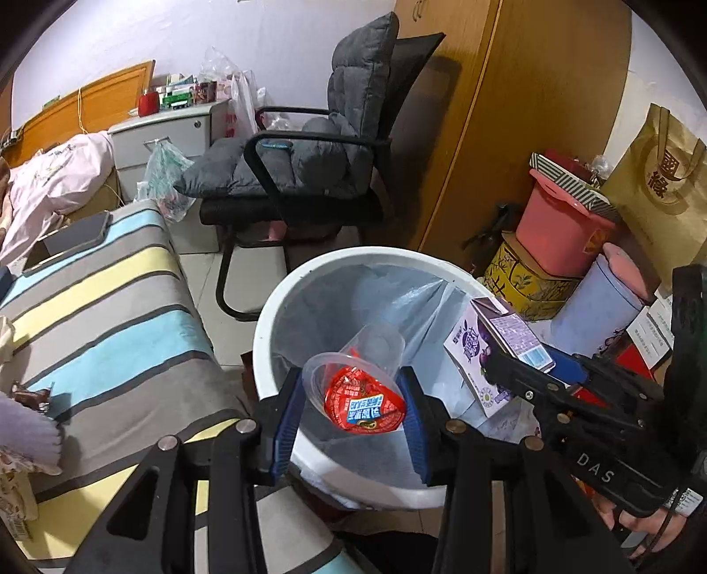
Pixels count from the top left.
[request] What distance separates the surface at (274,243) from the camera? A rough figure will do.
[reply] Roughly 1.05 metres.
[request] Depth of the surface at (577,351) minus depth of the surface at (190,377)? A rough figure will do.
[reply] My estimate is 0.33 metres.
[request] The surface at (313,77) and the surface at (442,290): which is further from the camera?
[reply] It would be the surface at (313,77).
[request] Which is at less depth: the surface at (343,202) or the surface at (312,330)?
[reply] The surface at (312,330), it seems.
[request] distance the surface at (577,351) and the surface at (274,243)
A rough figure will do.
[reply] About 1.09 metres.
